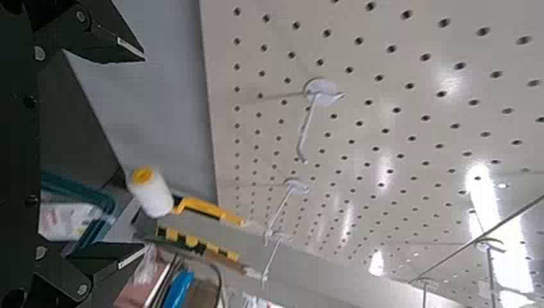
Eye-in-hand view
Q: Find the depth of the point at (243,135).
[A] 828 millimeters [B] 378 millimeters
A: [B]
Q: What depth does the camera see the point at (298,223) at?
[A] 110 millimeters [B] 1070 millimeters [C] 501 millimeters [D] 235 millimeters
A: [C]
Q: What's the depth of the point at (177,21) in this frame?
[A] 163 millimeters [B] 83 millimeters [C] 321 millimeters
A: [C]
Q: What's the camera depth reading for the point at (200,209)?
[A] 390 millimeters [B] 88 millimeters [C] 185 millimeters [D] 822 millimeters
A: [A]
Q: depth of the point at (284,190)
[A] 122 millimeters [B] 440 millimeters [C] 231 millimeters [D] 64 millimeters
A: [B]
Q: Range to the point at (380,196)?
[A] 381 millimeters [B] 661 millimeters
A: [A]
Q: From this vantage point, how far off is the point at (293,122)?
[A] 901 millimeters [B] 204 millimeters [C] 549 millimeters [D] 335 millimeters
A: [D]
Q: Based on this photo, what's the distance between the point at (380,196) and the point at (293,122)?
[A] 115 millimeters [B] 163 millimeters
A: [B]
